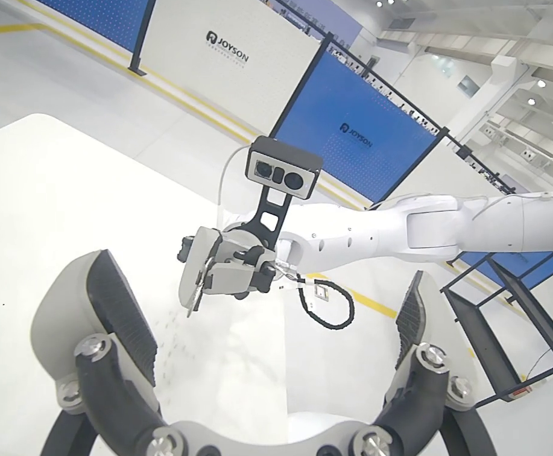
(1) Pixel (x=537, y=120) further away than pixel (x=2, y=287)?
[1] Yes [2] No
Solution: 1
(2) What distance separates pixel (x=209, y=17) from the camera?
[1] 8.6 ft [2] 4.2 ft [3] 2.1 ft [4] 1.0 ft
Solution: 1
(3) What's the distance between pixel (x=438, y=56) and pixel (x=2, y=287)?
[1] 35.6 ft [2] 21.9 ft
Solution: 2
(4) How far is pixel (x=70, y=63) away from pixel (x=209, y=17)?
[1] 3.9 ft [2] 7.9 ft [3] 15.7 ft
Solution: 1
(5) Can you tell how far pixel (x=438, y=56) is from the camera?
[1] 11.8 ft [2] 17.3 ft
Solution: 2
